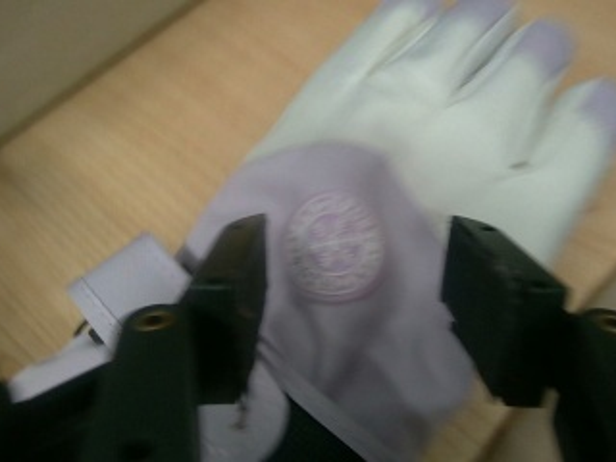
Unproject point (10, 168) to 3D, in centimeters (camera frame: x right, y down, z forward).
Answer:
(-16.0, -3.4, 22.7)

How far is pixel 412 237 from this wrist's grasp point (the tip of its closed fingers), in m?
0.019

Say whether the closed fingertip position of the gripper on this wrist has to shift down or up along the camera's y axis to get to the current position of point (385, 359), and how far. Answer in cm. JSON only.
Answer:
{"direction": "down", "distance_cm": 2.6}

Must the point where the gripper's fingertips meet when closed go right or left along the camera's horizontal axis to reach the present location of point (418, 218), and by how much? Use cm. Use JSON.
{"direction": "right", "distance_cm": 2.0}

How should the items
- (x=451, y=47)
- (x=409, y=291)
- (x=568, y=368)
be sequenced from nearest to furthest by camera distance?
(x=568, y=368) → (x=409, y=291) → (x=451, y=47)

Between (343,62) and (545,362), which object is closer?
(545,362)

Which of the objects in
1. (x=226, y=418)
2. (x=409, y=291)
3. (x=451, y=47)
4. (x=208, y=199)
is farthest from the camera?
(x=208, y=199)

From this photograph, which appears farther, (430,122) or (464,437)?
(464,437)

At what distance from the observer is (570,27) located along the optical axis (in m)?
0.237

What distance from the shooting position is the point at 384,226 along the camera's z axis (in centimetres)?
11.4

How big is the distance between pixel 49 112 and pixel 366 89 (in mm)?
201

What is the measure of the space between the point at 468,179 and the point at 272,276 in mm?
63

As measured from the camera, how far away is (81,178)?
22.0cm

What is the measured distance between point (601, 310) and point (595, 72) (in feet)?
0.698

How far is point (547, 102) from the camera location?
0.455ft

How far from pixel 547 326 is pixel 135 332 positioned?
65 mm

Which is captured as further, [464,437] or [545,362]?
[464,437]

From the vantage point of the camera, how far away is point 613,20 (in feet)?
0.777

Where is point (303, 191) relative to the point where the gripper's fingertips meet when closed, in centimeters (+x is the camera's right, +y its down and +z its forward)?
(-1.2, -1.8, 0.7)

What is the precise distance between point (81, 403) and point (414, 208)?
0.090 meters

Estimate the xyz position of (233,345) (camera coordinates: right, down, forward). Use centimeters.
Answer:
(-1.3, 2.0, 7.2)

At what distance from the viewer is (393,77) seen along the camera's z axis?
0.135m

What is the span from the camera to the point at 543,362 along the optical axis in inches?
2.74

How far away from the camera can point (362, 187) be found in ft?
0.384

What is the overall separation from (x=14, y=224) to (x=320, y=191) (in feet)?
0.582

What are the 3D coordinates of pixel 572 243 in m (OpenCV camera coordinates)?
(0.117, 0.006, 0.182)

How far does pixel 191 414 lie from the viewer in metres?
0.050
